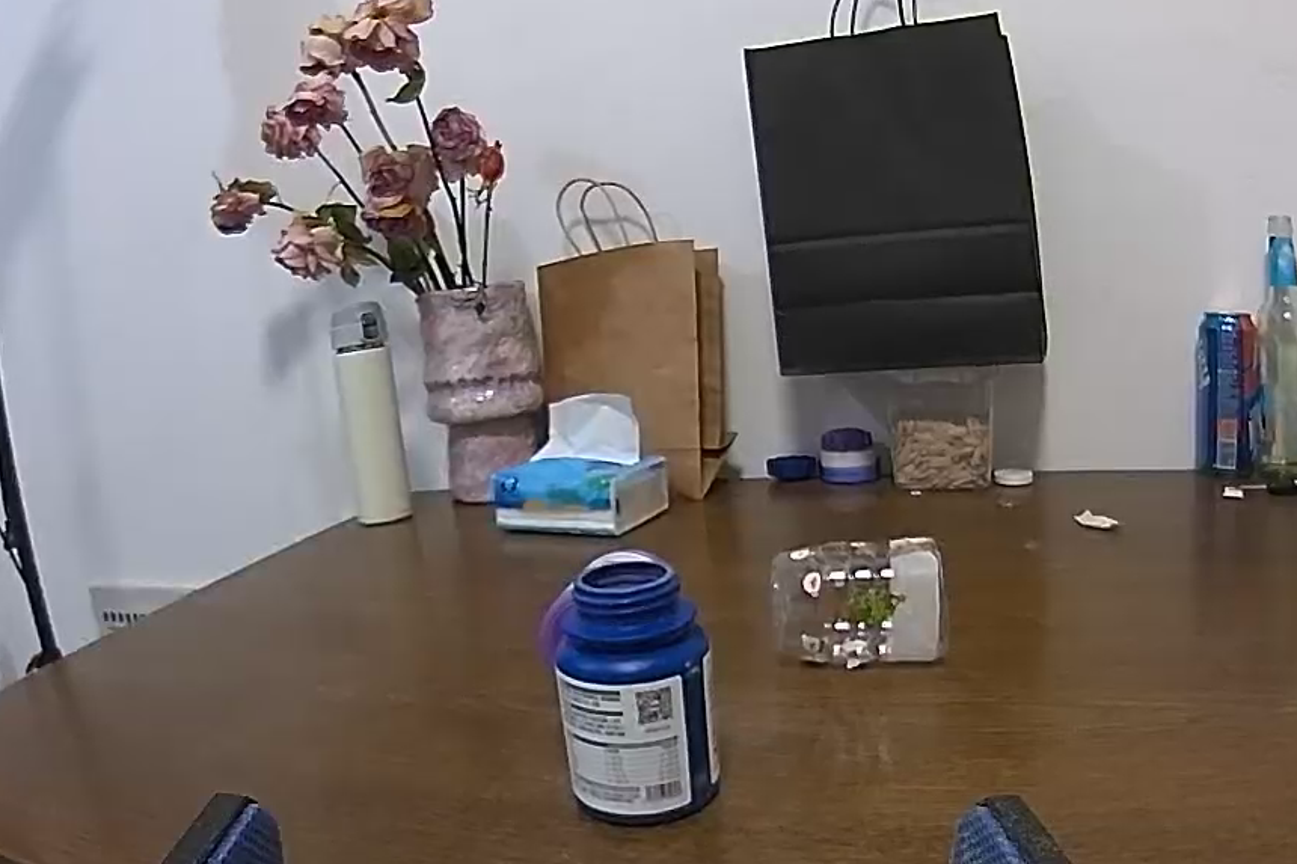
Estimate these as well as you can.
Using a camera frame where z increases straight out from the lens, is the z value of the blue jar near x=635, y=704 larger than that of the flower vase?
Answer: No.
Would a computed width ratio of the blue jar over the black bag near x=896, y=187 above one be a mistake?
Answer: Yes.
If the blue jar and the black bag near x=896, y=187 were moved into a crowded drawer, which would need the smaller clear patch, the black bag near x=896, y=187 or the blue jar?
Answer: The blue jar.
